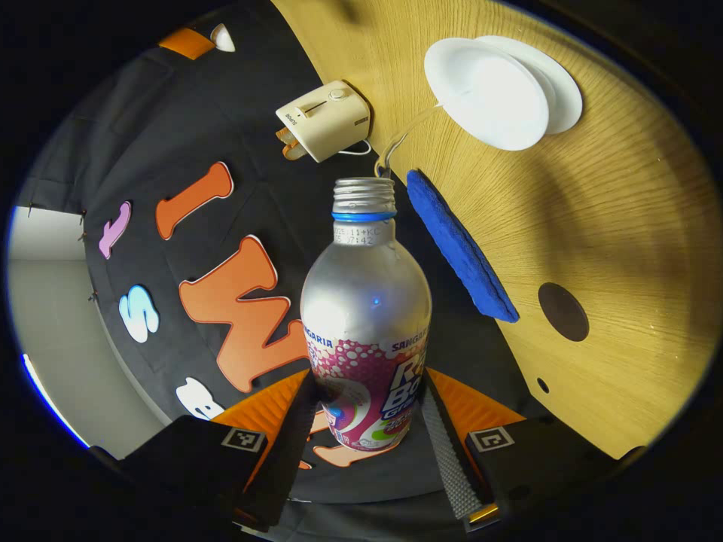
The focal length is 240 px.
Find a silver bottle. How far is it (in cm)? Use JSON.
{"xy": [366, 296], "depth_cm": 8.3}
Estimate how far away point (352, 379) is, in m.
0.092
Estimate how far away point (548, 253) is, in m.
0.200
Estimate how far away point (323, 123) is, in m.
0.343
